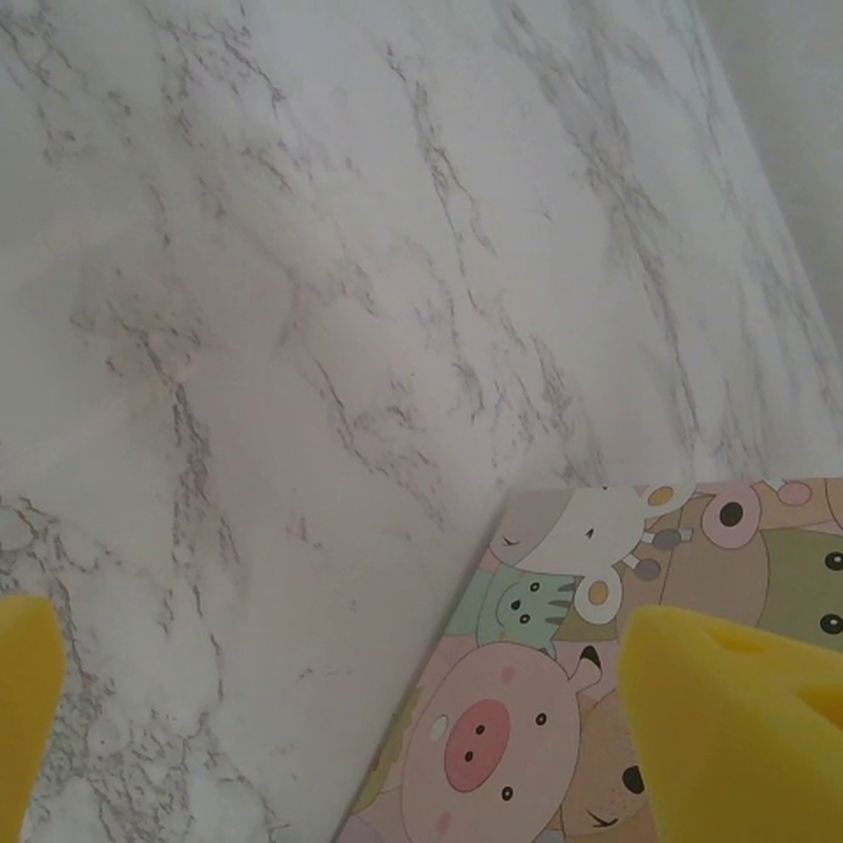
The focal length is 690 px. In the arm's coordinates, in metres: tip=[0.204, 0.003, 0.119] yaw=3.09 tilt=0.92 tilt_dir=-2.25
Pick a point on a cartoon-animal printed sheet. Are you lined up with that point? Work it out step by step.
Cartoon-animal printed sheet: pixel (506, 745)
Spot straight below the gripper: (84, 590)
Error right in the picture ≈ 0.113 m
Error up in the picture ≈ -0.044 m
Picture right, in the arm's axes = (cos(yaw), sin(yaw)) = (cos(3.09), sin(3.09)) = (-0.999, 0.052)
Picture up, in the arm's axes = (-sin(yaw), cos(yaw)) = (-0.052, -0.999)
Move = error right × picture right + error up × picture up = 0.113 × (-0.999, 0.052) + (-0.044) × (-0.052, -0.999) = (-0.111, 0.050) m
Target = tip + move = (0.204, 0.003) + (-0.111, 0.050) = (0.093, 0.053) m
Length of the move = √((-0.111)² + 0.050²) = 0.122 m
Lined up (within 0.02 m)? 0.122 ≥ 0.02, so no
